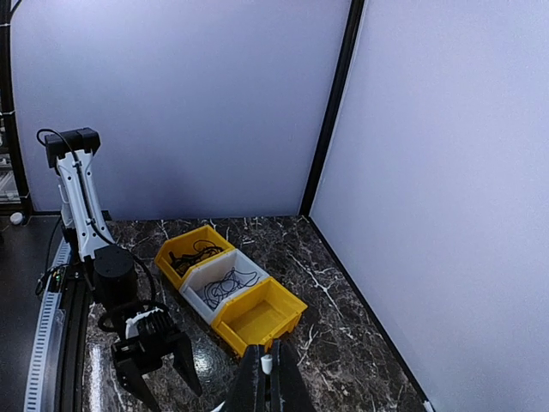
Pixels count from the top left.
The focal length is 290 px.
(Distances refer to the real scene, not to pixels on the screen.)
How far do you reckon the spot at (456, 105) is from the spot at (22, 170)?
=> That's roughly 1186mm.
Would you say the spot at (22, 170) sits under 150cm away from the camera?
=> yes
